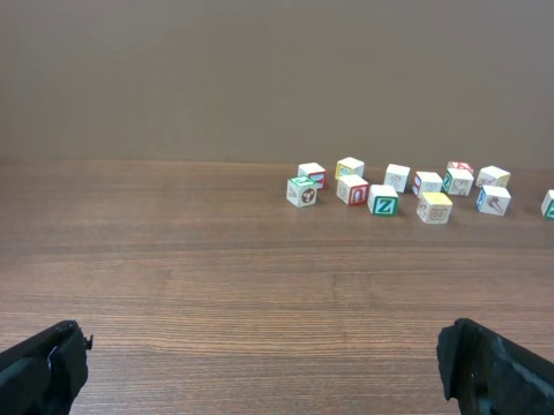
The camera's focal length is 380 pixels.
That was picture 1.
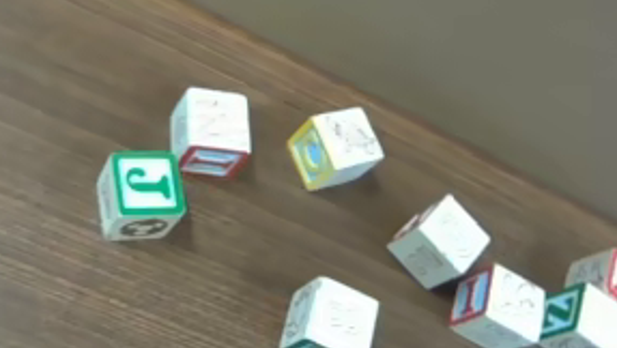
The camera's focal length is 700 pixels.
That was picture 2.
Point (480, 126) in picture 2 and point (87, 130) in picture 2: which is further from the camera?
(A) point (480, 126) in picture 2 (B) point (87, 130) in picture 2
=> (A)
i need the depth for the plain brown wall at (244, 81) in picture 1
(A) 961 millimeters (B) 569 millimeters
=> (B)
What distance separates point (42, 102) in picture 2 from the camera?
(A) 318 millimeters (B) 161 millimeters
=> (A)
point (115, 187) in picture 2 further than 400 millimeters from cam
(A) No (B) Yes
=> (A)
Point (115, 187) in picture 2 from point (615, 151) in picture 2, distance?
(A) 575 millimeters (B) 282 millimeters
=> (B)
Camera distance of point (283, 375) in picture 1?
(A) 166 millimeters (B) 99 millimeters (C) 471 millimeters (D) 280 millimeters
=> (D)
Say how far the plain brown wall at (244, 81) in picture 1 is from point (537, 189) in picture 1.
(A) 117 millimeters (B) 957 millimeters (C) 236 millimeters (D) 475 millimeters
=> (D)
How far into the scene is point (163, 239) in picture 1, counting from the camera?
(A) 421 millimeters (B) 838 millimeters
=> (A)
